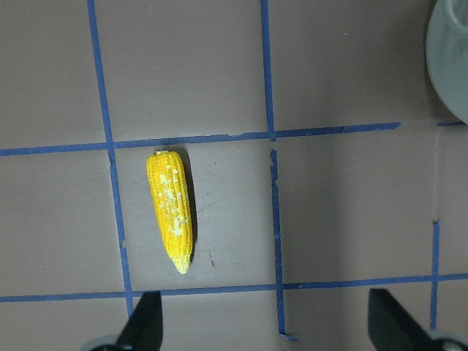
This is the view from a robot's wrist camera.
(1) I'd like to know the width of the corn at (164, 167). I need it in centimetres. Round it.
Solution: 5
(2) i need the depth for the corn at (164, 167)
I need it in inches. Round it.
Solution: 18
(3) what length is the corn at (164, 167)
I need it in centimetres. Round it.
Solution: 18
